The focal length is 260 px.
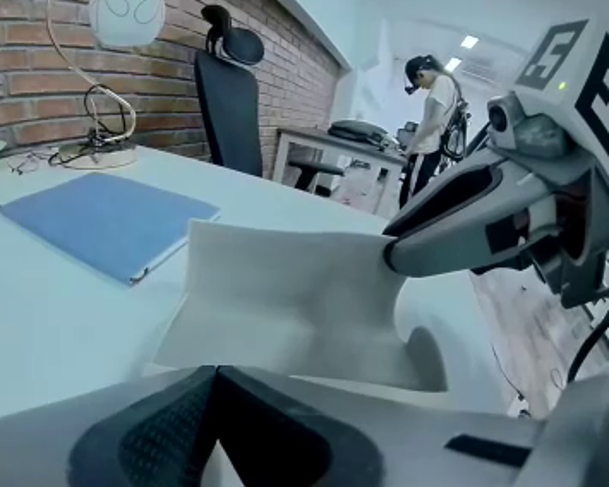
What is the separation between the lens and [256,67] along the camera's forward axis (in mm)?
1163

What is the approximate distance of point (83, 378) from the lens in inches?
3.45

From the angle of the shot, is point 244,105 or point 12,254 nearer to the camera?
point 12,254

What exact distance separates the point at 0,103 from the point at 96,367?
0.648 meters

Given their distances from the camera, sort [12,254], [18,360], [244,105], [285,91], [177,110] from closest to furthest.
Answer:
1. [18,360]
2. [12,254]
3. [177,110]
4. [244,105]
5. [285,91]

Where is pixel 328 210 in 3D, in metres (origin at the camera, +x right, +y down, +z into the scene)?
(0.036, -0.049, 0.394)

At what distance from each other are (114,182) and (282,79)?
1.540 m

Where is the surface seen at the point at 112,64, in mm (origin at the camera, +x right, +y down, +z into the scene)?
(-481, -506, 483)

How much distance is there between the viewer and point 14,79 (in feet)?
0.866

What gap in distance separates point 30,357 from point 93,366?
0.039 m

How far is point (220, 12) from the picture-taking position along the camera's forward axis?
1.911 feet

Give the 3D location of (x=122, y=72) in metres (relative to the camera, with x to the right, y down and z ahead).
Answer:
(-0.476, -0.501, 0.526)

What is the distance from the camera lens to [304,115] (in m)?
2.057

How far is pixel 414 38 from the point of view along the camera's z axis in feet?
10.463

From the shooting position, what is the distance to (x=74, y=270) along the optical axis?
0.461ft

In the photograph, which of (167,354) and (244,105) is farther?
(244,105)

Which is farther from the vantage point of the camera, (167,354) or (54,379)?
(167,354)

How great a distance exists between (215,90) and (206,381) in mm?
791

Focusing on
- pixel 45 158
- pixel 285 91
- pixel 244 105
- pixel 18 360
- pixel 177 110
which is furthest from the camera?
pixel 285 91

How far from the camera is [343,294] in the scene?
0.171 metres

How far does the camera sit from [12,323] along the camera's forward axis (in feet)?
0.281

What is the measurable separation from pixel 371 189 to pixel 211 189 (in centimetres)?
368.1

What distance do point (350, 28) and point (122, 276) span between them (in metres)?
2.861
